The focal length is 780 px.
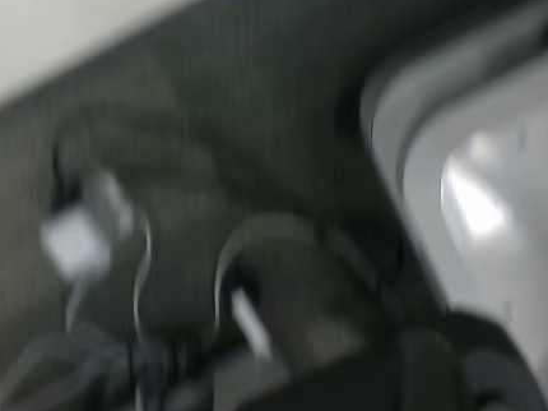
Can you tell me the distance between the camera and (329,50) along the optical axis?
84.7cm

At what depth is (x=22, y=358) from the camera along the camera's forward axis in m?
0.999

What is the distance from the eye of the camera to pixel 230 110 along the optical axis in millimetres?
882

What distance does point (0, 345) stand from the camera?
99.1 cm

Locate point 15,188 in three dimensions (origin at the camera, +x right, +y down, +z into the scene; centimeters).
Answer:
(-30.1, -2.0, 91.3)

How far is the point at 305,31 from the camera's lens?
83.7 cm

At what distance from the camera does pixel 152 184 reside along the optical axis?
91.6 centimetres

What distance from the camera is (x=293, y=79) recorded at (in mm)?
865

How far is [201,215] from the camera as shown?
935mm

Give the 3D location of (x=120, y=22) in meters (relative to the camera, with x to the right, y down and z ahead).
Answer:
(-0.072, -0.086, 0.369)

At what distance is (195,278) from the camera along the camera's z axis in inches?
38.08

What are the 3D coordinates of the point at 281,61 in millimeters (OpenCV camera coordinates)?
(8, -157, 854)
